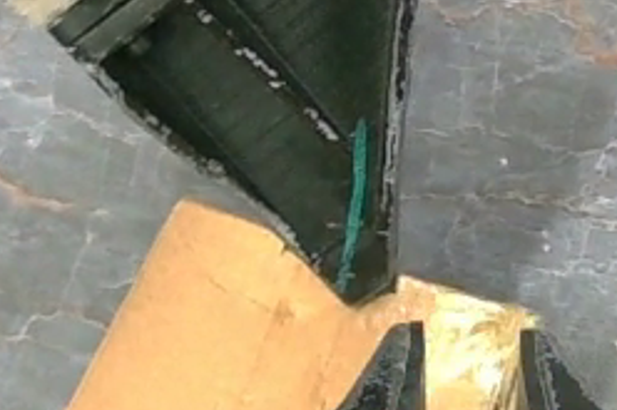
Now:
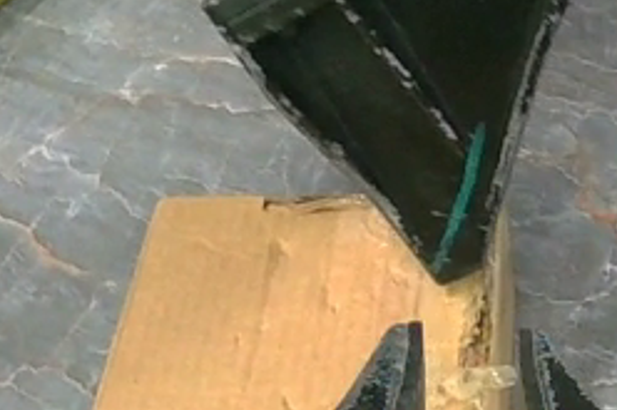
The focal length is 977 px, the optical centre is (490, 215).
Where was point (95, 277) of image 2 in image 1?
[82, 208]
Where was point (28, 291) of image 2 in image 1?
[12, 236]
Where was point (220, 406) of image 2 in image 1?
[293, 330]
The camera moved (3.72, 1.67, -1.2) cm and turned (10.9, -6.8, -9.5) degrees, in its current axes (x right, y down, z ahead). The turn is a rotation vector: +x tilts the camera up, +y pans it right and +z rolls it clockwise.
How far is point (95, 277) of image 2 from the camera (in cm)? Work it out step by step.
In image 1: (82, 208)
Lens distortion: small
Corrected for the turn = (82, 208) rotated by (-10.9, 6.8, 9.5) degrees = (200, 335)
Disparity in x = 200 − 95 = 105 px
Pixels from centre = 200 − 490 = -290 px
Depth = (focal length × move right − pixels from centre × move ahead) ÷ disparity = (977 × 3.72 − (-290) × (-1.2)) ÷ 105 = (3634.44 − 348) ÷ 105 = 3286.44 ÷ 105 = 31.3 cm
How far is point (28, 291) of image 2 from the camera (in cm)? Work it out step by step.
In image 1: (12, 236)
Lens distortion: small
Corrected for the turn = (12, 236) rotated by (-10.9, 6.8, 9.5) degrees = (130, 351)
Disparity in x = 130 − 28 = 102 px
Pixels from centre = 130 − 490 = -360 px
Depth = (focal length × move right − pixels from centre × move ahead) ÷ disparity = (977 × 3.72 − (-360) × (-1.2)) ÷ 102 = (3634.44 − 432) ÷ 102 = 3202.44 ÷ 102 = 31.4 cm
